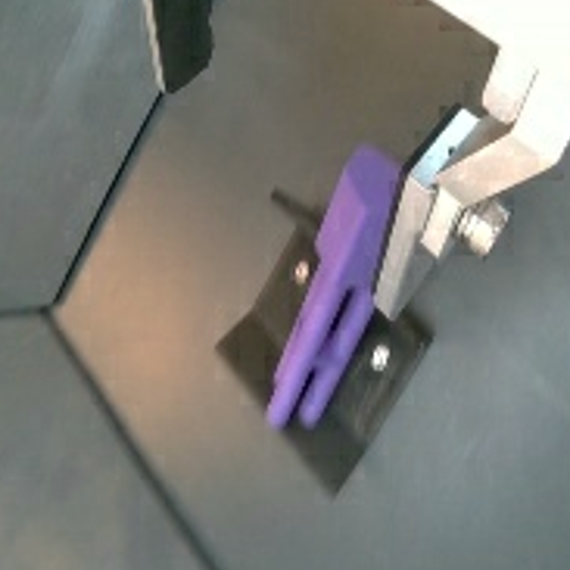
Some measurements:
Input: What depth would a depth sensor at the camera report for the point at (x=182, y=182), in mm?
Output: 432
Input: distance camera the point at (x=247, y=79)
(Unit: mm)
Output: 412
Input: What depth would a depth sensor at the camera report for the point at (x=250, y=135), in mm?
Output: 410
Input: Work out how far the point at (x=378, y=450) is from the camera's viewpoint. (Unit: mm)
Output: 365
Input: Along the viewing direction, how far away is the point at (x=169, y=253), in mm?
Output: 434
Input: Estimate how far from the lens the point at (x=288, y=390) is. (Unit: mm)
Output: 325
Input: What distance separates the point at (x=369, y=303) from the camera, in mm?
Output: 298
